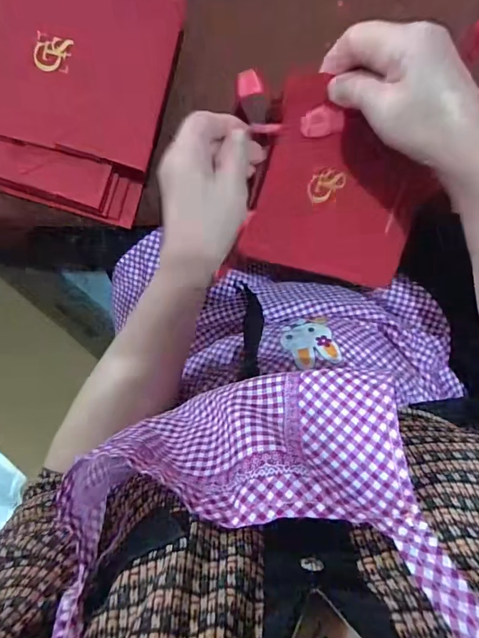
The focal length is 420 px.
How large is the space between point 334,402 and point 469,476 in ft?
0.250

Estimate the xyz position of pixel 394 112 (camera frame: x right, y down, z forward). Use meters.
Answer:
(0.096, -0.127, 0.258)

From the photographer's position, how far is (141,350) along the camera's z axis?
310mm

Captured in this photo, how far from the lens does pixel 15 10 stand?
1.011 ft

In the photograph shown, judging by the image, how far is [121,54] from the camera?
31.4 cm

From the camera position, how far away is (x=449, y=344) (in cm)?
39.4

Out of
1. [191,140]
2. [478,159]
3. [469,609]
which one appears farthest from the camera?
[191,140]

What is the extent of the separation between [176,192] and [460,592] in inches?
9.81

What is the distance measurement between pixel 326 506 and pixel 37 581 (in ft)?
0.503

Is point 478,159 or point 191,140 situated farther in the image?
point 191,140

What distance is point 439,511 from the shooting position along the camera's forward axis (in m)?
0.204

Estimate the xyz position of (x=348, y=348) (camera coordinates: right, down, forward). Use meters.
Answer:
(0.090, 0.024, 0.352)

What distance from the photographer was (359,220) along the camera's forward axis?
0.353m

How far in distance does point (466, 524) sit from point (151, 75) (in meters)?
0.351

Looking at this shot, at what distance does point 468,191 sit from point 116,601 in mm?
295

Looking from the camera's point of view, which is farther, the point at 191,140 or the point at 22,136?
the point at 22,136

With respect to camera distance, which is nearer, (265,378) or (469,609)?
(469,609)

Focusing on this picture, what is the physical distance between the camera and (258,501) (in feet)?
0.646

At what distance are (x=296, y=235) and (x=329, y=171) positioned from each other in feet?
0.189

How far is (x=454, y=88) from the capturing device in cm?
24.4

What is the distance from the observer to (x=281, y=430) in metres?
0.233

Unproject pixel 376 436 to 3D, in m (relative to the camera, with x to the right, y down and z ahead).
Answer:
(0.069, 0.059, 0.218)

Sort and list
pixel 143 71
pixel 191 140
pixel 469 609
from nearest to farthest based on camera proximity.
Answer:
pixel 469 609
pixel 191 140
pixel 143 71
